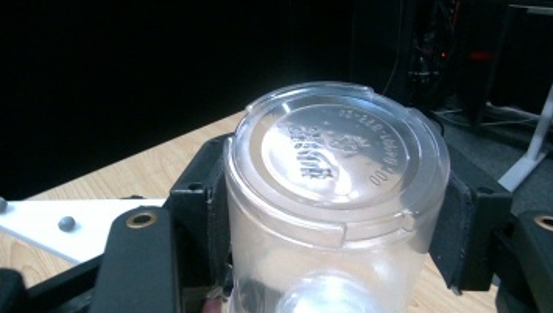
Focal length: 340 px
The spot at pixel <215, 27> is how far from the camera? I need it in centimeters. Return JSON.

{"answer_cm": 121.1}

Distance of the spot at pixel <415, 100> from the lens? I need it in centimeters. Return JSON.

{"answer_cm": 177.4}

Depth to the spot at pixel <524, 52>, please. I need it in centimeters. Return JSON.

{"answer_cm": 166.5}

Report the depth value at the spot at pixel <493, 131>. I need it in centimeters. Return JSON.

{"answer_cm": 170.5}

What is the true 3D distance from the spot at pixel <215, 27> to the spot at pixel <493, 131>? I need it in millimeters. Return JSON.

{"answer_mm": 1470}

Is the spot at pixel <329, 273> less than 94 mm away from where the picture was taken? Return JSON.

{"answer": true}

